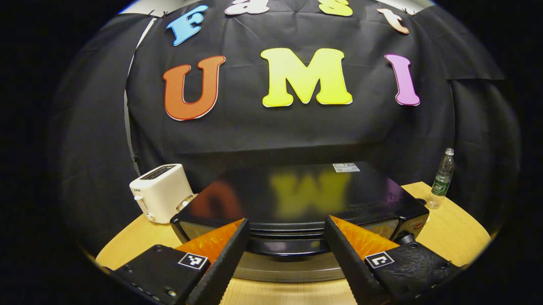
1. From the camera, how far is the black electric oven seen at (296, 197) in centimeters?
19.6 cm from the camera.
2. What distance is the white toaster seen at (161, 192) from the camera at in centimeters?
The depth is 35.7 cm.
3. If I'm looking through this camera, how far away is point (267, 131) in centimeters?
53.6 cm, roughly.
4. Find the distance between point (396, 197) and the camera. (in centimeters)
Depth: 15.0 cm.
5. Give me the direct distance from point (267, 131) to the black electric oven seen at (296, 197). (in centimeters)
Somewhere around 37.2 cm.
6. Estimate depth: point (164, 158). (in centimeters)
The depth is 59.8 cm.
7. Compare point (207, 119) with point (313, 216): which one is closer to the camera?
Point (313, 216), by the look of it.
